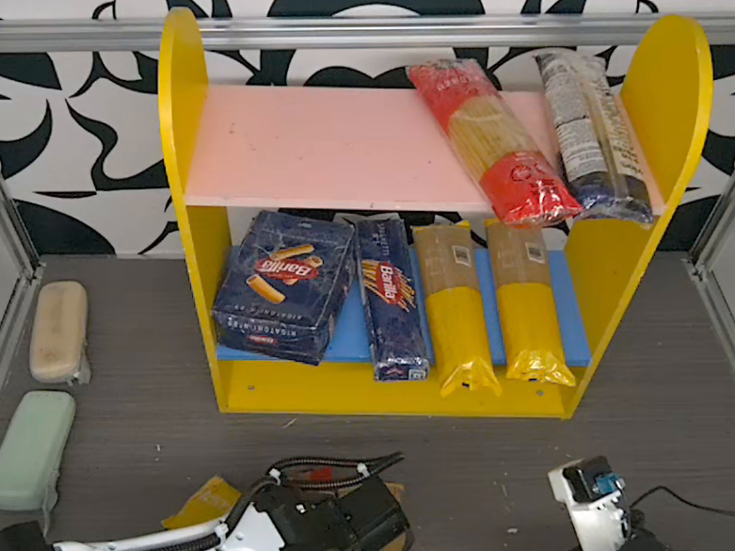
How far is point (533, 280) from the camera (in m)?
0.973
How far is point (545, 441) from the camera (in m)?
1.005
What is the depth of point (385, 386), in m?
0.877
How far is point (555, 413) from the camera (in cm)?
103.5
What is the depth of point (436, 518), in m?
0.931
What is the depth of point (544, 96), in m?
0.820
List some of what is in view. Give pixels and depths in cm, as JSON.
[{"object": "yellow spaghetti bag with barcode", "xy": [531, 307], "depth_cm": 94.9}, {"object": "blue Barilla spaghetti bag", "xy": [396, 316], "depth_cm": 91.6}, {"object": "plain yellow spaghetti bag", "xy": [443, 251], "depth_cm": 100.7}, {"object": "blue Barilla pasta box", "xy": [279, 273], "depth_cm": 92.6}, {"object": "beige zipper case", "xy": [58, 336], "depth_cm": 107.8}, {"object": "yellow wooden shelf unit", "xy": [680, 96], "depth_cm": 66.3}]
